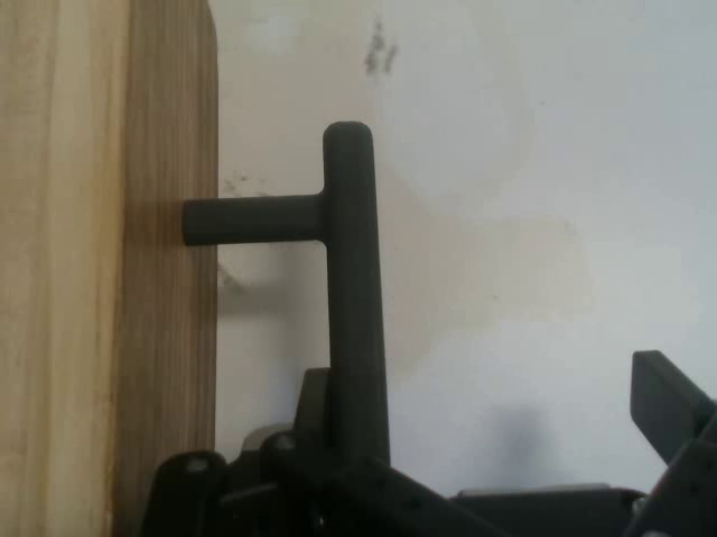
The actual distance between the spot at pixel column 268, row 303 and the spot at pixel column 263, row 329 is close to 0.4 inches.
Measured point to point, the spot at pixel column 280, row 276 and the spot at pixel column 368, row 55 are 4.1 inches apart.
The spot at pixel column 280, row 276 sits 10.4 inches from the camera.
